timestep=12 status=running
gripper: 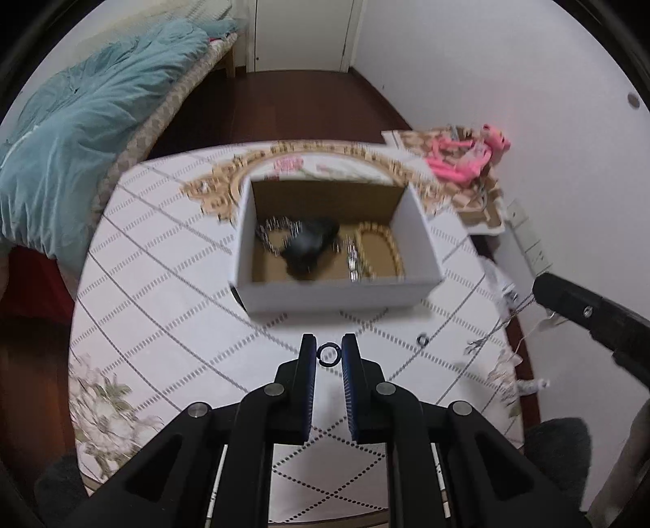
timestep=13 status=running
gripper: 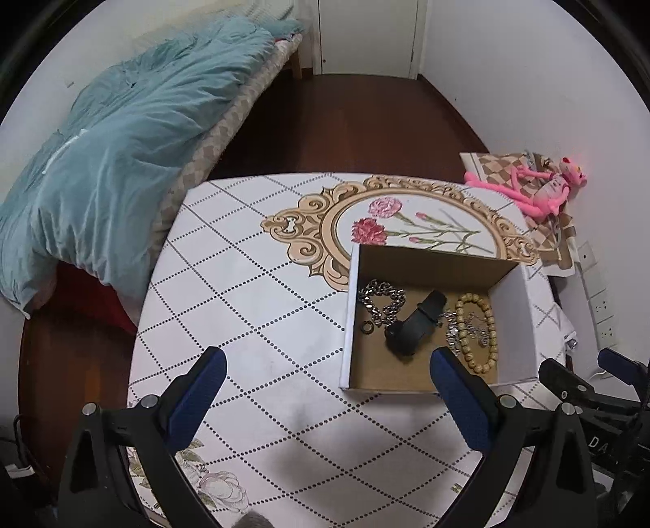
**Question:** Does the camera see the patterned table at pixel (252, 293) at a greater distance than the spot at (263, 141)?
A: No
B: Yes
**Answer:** A

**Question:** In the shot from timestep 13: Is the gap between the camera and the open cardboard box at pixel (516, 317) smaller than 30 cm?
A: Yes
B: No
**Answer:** A

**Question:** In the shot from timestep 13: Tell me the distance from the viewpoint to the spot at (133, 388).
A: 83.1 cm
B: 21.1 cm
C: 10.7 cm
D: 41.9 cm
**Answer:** B

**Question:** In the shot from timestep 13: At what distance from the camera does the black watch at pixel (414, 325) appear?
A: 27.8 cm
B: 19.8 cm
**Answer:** B

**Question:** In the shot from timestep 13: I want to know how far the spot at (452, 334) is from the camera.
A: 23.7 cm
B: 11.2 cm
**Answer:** A

